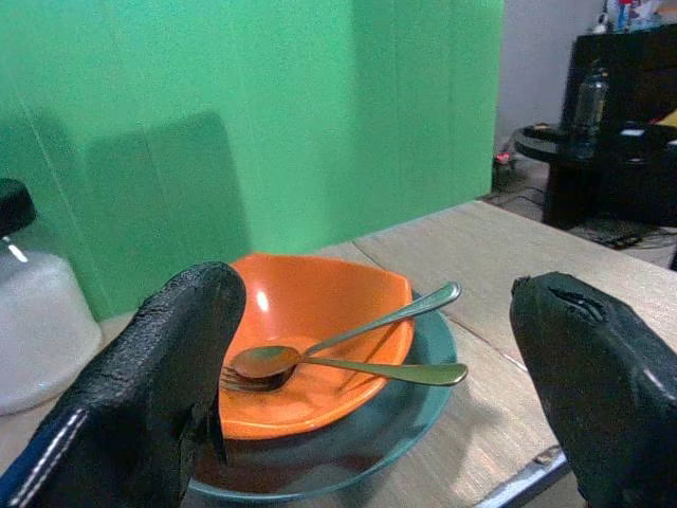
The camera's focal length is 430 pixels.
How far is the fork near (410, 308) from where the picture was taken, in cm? About 27.4 centimetres.
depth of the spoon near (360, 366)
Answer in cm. About 23.7 centimetres.
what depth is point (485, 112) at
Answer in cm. About 55.8 centimetres.
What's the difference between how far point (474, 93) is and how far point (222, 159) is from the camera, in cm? About 11.7 centimetres.
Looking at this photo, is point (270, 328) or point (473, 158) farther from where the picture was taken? Point (473, 158).
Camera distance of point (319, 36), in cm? About 42.2 centimetres.
